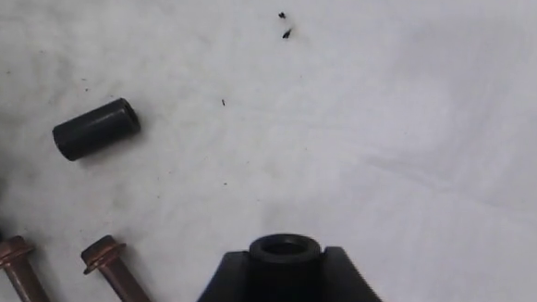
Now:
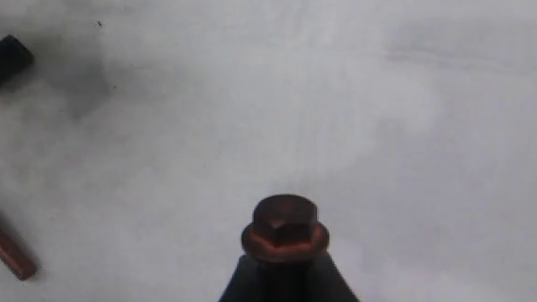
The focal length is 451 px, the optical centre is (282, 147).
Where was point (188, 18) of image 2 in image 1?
[326, 118]
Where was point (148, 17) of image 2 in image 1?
[280, 106]
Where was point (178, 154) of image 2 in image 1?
hidden
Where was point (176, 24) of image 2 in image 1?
[310, 123]
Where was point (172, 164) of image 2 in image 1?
hidden
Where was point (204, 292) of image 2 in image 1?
out of view
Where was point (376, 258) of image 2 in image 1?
out of view
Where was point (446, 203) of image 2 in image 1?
out of view
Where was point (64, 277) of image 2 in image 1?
out of view
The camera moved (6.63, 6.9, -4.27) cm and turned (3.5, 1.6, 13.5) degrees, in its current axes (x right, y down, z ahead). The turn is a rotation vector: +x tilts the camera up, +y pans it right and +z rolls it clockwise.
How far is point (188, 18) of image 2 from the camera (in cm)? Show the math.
In image 1: (326, 118)
Lens distortion: small
Without the rotation = (326, 118) rotated by (-3.5, -1.6, -13.5) degrees = (309, 137)
Disparity in x = 309 - 188 = 121 px
Pixels from centre = 309 - 282 = 27 px
Depth = (focal length · move right - pixels from centre · move ahead) / disparity = (451 · 6.63 - 27 · (-4.27)) / 121 = (2990.13 - (-115.29)) / 121 = 3105.42 / 121 = 25.7 cm
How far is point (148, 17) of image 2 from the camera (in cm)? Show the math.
In image 1: (280, 106)
Lens distortion: small
Without the rotation = (280, 106) rotated by (-3.5, -1.6, -13.5) degrees = (261, 136)
Disparity in y = 136 - 17 = 119 px
Pixels from centre = 136 - 147 = -11 px
Depth = (focal length · move down - pixels from centre · move ahead) / disparity = (451 · 6.9 - (-11) · (-4.27)) / 119 = (3111.9 - 46.97) / 119 = 3064.93 / 119 = 25.8 cm
